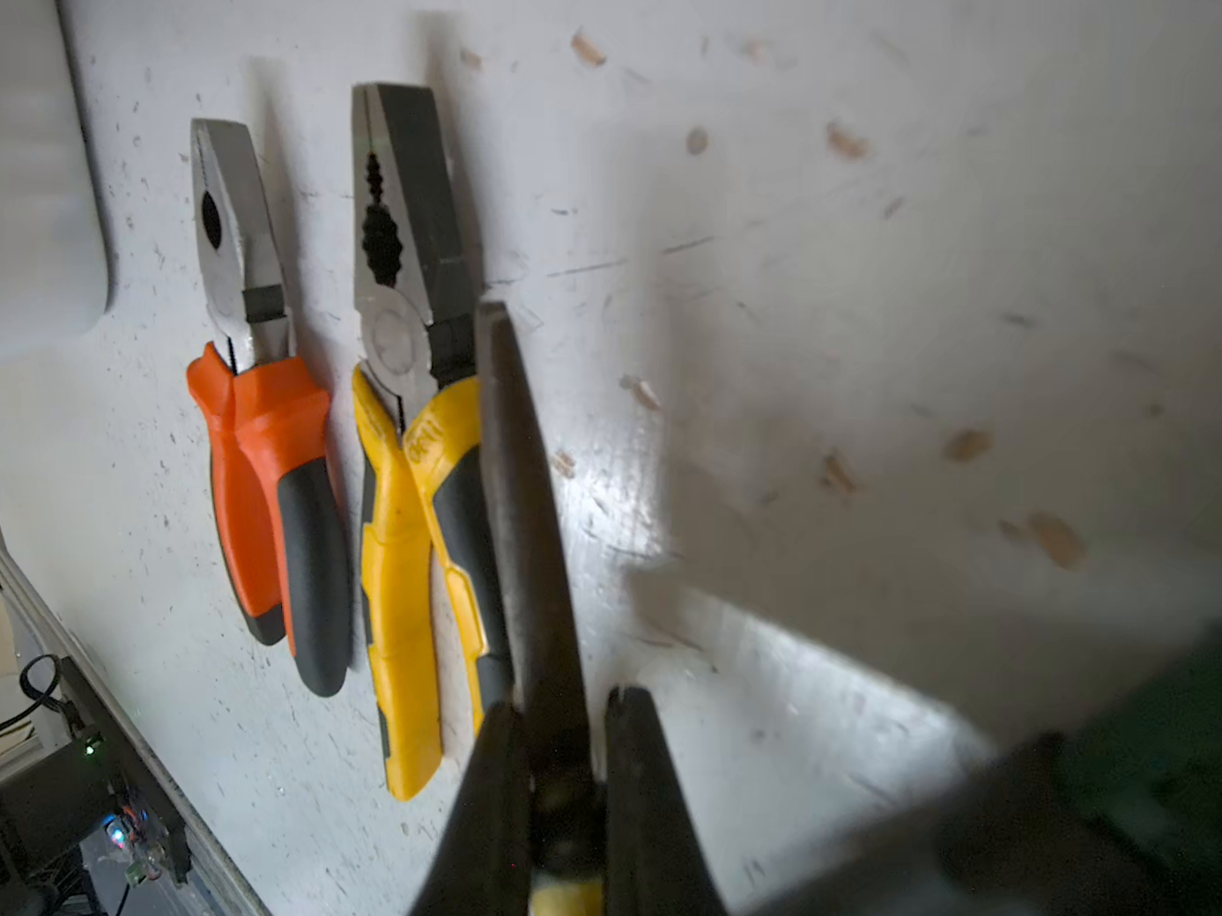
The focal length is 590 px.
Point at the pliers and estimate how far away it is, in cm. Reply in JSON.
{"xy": [259, 398], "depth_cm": 14.9}
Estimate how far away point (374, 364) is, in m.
0.120
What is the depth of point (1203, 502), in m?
0.065
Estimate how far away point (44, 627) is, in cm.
52.5
